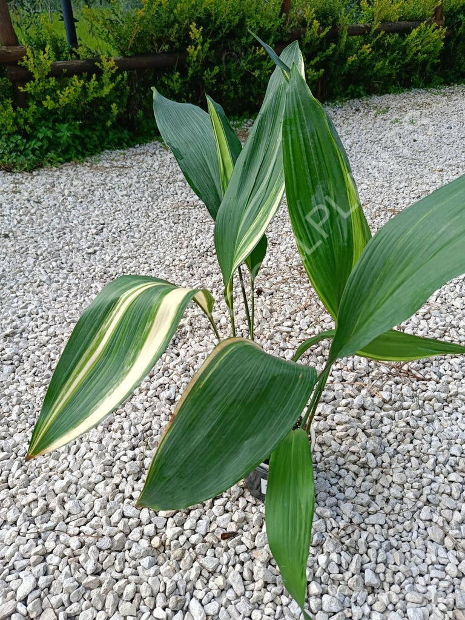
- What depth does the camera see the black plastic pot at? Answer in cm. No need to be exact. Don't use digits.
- one hundred twenty-three centimetres
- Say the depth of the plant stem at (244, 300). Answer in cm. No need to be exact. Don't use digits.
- one hundred twenty-four centimetres
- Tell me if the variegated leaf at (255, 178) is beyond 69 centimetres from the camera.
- yes
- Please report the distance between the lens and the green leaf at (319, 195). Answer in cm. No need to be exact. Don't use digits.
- ninety-eight centimetres
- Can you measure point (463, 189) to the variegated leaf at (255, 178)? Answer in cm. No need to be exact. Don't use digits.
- thirty-six centimetres
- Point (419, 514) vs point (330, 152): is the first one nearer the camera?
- no
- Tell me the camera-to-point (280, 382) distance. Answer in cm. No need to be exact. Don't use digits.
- eighty-six centimetres
